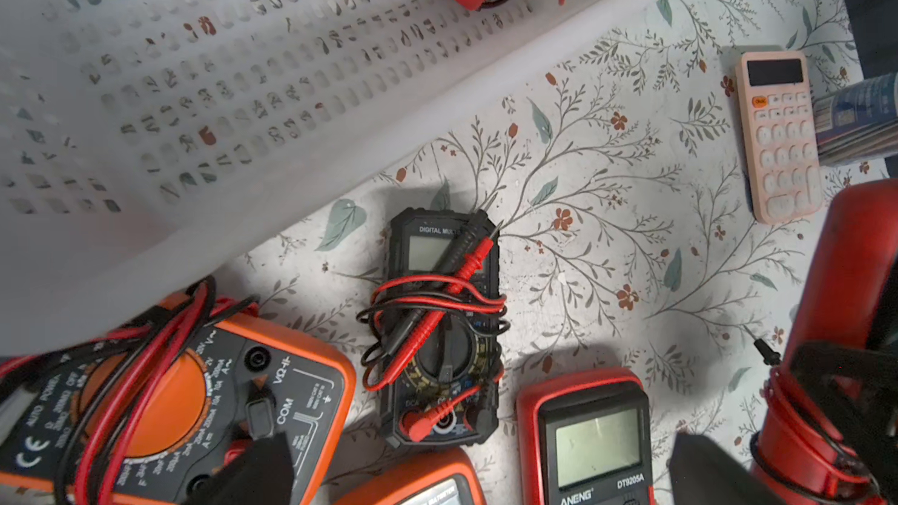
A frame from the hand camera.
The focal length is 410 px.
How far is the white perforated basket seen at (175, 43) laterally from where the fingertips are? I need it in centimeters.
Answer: 15.5 to the left
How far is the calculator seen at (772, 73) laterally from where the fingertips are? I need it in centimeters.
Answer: 25.9 to the right
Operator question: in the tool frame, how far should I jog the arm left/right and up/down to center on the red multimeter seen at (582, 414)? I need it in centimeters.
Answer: 6.4 to the right, 11.5 down
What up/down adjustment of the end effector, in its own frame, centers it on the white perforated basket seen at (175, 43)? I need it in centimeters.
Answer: 7.2 up
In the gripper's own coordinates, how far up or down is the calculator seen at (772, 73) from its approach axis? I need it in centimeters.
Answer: 3.9 up
